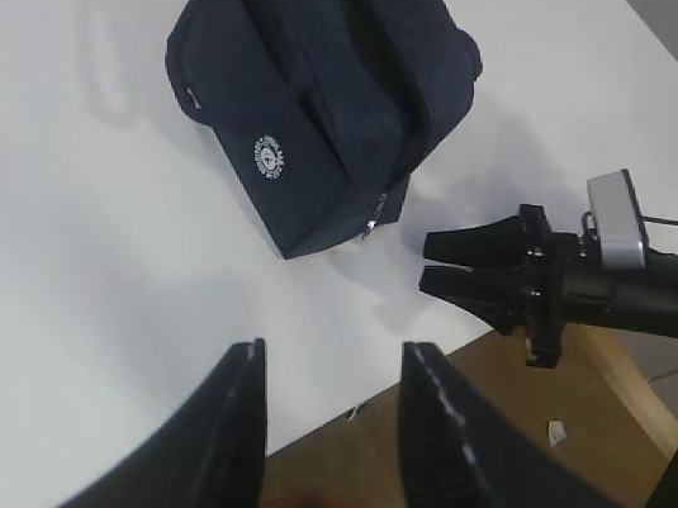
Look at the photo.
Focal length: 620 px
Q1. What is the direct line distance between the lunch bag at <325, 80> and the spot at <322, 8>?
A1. Approximately 5 centimeters.

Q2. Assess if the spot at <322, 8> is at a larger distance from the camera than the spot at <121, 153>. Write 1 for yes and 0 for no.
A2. 0

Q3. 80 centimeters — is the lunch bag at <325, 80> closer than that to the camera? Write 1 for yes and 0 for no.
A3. 1

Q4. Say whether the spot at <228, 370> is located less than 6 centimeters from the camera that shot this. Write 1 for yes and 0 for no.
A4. 0

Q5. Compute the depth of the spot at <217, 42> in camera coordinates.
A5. Depth: 44 centimeters.

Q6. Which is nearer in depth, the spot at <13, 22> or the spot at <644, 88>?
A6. Should be the spot at <13, 22>.

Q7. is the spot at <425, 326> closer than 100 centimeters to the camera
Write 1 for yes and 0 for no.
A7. 1

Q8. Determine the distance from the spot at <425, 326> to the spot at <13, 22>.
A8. 44 centimeters

